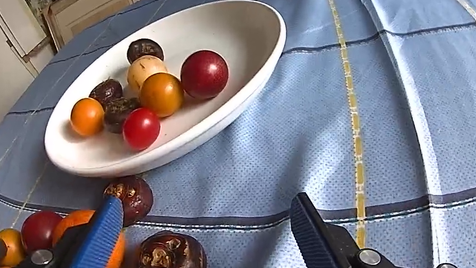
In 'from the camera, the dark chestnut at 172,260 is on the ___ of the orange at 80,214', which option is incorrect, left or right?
Left
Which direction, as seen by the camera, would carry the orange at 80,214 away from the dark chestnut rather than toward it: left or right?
Left
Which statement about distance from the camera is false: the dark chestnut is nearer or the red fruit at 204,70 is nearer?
The red fruit is nearer
